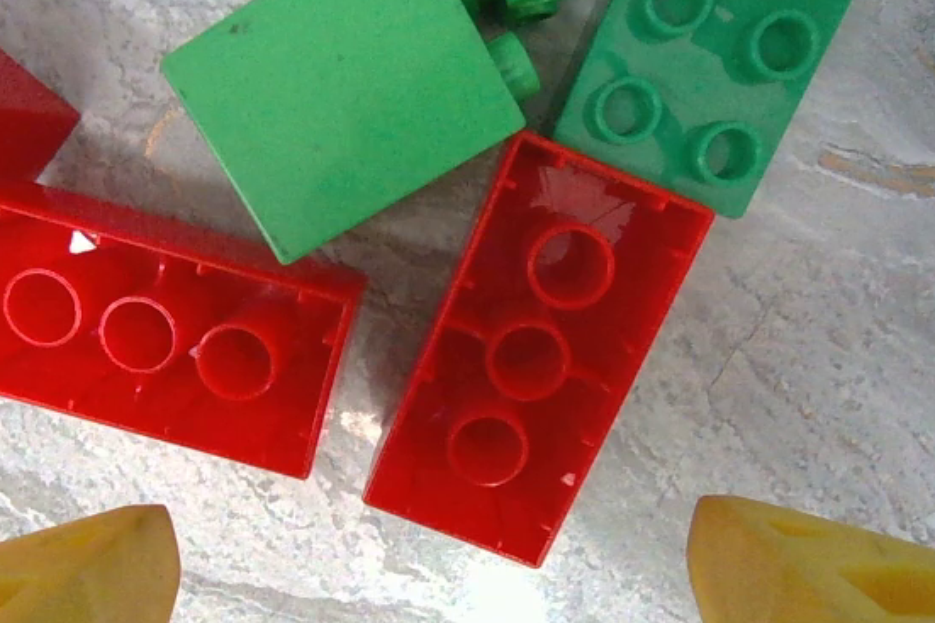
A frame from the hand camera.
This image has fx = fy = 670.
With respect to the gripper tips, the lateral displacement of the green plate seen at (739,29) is 4.4 cm right.
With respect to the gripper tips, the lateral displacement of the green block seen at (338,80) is 1.2 cm left.
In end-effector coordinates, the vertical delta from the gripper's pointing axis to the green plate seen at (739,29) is 6.5 cm up.
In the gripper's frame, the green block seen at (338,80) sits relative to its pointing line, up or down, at 5.9 cm up.
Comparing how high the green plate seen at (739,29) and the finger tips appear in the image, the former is higher.
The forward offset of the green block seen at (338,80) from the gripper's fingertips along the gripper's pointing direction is 2.0 cm.
